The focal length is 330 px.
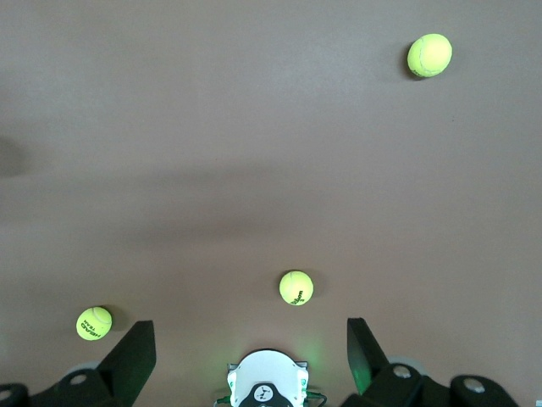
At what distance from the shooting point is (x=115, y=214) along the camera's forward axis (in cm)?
67.2

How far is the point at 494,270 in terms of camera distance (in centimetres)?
68.3

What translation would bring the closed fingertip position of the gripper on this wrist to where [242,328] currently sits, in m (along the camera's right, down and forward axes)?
(-0.058, 0.221, 0.578)

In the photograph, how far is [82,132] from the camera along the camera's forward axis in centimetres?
62.6

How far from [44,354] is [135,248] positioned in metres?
0.378

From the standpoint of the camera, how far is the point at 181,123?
2.022 ft

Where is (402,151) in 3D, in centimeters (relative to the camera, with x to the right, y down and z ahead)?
(24.6, -10.1, 61.9)

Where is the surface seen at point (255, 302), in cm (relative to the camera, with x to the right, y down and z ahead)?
(-3.9, 21.4, 72.1)

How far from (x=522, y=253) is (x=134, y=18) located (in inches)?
34.44

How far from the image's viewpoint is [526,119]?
1.955ft

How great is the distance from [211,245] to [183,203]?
105 mm

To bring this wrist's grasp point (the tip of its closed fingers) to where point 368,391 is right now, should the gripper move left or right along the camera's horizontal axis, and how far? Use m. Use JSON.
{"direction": "right", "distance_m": 0.039}

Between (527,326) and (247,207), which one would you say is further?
(527,326)

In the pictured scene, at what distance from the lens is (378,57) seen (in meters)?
0.574

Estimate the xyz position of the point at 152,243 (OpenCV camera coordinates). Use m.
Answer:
(-0.253, 0.082, 0.688)

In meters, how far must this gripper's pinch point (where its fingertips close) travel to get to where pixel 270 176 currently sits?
0.490

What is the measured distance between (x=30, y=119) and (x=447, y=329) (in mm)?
968

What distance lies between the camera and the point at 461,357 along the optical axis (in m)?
0.747

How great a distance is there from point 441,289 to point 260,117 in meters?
0.525

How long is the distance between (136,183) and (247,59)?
0.321 meters

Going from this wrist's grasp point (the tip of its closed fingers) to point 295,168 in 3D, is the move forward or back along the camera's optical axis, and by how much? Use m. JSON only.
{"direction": "forward", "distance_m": 0.471}

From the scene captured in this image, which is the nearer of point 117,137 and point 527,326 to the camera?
point 117,137

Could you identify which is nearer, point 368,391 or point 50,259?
point 368,391

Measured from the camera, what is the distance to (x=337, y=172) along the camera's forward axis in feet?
2.081

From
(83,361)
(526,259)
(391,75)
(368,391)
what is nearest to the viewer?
(368,391)

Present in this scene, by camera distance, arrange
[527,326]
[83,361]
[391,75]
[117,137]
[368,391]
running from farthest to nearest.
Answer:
[83,361] → [527,326] → [117,137] → [391,75] → [368,391]

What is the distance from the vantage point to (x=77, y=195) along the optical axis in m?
0.662
